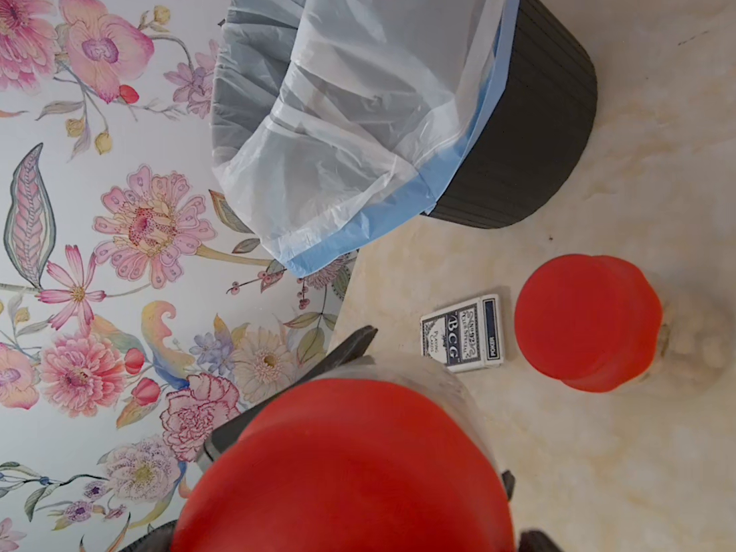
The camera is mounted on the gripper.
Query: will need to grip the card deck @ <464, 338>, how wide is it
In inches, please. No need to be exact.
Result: Roughly 3 in
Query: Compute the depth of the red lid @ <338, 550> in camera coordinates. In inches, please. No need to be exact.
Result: Roughly 3 in
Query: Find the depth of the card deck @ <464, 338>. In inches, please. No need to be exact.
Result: Roughly 18 in
